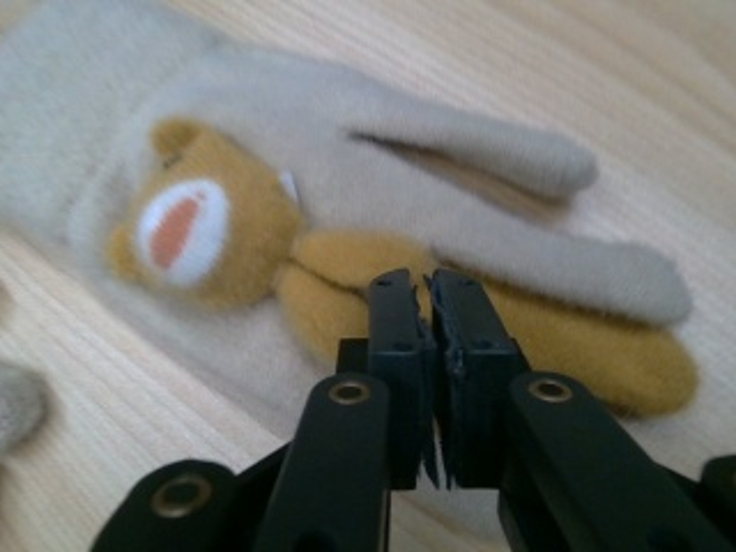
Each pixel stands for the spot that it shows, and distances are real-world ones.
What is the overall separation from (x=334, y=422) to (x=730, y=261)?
0.406 ft

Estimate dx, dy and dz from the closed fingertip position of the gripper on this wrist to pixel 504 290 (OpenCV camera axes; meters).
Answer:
(0.020, -0.003, 0.001)

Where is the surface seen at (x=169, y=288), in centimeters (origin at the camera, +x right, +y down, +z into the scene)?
(-5.0, 0.3, 12.8)

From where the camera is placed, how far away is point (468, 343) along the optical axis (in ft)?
0.244

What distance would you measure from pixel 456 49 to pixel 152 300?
4.52 inches

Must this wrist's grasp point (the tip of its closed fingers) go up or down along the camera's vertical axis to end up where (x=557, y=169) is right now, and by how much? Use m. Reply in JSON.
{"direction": "up", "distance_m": 0.034}

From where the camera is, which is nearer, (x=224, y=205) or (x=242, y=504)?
(x=242, y=504)

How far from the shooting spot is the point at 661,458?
0.349 ft

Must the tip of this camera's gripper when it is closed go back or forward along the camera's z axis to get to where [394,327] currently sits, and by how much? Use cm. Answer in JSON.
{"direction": "back", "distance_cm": 3.1}

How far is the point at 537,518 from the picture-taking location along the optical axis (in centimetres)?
6.2

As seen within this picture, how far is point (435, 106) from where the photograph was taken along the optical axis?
0.129 metres

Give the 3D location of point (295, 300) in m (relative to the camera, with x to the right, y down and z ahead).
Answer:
(-0.016, 0.005, 0.110)

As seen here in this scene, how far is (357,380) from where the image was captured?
71mm

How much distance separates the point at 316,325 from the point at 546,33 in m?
0.116

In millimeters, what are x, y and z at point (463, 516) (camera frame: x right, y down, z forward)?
(22, 55, 113)

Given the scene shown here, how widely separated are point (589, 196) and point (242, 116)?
0.317 ft

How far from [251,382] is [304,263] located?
0.037 meters

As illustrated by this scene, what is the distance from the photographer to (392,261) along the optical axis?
4.40 inches

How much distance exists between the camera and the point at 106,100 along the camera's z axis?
0.148m

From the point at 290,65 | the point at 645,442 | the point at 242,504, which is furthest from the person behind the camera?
the point at 290,65

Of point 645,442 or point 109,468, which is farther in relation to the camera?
point 109,468

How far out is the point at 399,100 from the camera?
0.138 meters

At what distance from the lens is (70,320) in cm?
14.0

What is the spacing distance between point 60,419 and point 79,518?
0.084 ft

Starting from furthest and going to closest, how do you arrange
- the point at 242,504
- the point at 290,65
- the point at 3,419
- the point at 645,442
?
the point at 290,65, the point at 3,419, the point at 645,442, the point at 242,504

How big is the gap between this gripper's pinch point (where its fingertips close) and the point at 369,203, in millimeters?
27

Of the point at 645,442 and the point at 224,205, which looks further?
the point at 224,205
